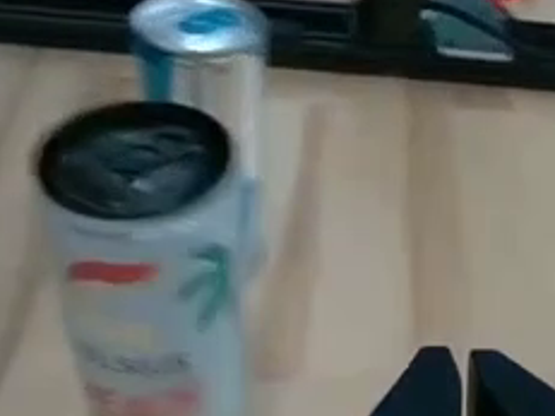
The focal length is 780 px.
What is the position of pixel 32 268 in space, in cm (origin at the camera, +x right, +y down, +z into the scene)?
(-12.0, 3.1, 41.3)

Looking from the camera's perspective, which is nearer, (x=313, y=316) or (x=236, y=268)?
(x=236, y=268)

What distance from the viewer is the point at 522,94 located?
21.87 inches

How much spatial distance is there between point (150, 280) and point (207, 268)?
0.053 ft

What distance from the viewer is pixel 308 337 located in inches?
14.79

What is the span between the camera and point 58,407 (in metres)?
0.347

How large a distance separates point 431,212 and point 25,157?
0.783 feet

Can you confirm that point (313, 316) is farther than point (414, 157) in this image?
No

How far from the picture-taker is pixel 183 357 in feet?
0.786

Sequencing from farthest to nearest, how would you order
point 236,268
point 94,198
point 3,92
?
point 3,92 → point 236,268 → point 94,198

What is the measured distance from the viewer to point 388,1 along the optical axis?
54.2cm

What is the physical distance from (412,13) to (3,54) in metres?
0.282

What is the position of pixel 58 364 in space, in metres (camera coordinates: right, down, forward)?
(-0.096, 0.070, 0.364)

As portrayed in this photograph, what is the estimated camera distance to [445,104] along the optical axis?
1.784 feet

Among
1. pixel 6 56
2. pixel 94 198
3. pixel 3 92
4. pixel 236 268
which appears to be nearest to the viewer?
pixel 94 198

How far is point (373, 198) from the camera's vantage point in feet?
1.508

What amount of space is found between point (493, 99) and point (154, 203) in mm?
390

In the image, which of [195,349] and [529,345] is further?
[529,345]

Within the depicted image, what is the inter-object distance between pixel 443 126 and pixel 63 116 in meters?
0.243

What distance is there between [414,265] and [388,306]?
3.5 centimetres

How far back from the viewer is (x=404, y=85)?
1.846 ft

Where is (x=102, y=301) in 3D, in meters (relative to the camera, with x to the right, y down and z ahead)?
(-0.047, 0.026, 0.224)

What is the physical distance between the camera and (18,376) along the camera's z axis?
36.0cm
